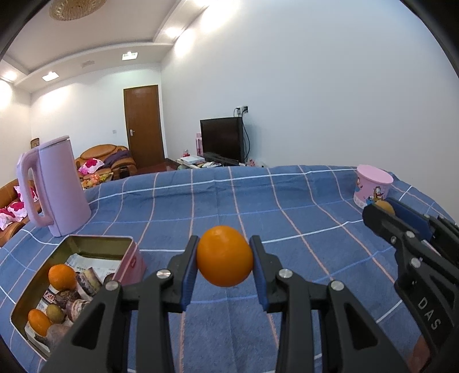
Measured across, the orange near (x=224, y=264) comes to 32 mm.
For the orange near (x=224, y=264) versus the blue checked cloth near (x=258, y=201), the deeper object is the blue checked cloth.
